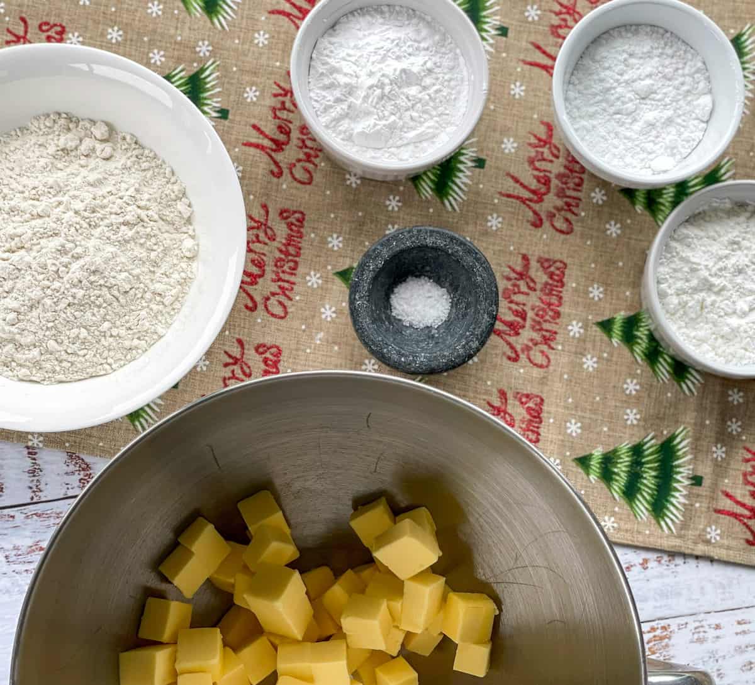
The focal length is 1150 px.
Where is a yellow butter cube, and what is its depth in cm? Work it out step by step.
Position in the image: (279, 601)
Edge pixels: (259, 564), (301, 638)
Apparent size = sqrt((301 - 259)**2 + (638 - 564)**2) = 85 px
Physical size ~ 3.1 cm
Distance from the camera = focal length * physical size / apparent size = 1150 * 3.1 / 85 = 41.9 cm
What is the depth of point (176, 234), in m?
0.446
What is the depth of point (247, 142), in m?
0.469
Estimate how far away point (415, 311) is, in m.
0.463
